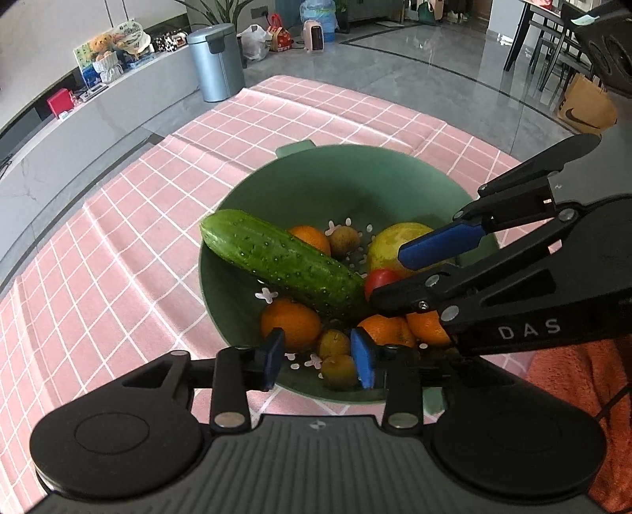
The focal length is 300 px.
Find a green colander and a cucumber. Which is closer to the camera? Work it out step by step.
Green colander: pixel (378, 188), depth ≈ 25.0 cm
Cucumber: pixel (247, 241), depth ≈ 17.3 cm
Compare the depths: 17.3 < 25.0
Closer: cucumber
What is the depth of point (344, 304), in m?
0.195
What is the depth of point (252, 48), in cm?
154.9
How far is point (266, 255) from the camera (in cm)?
17.7
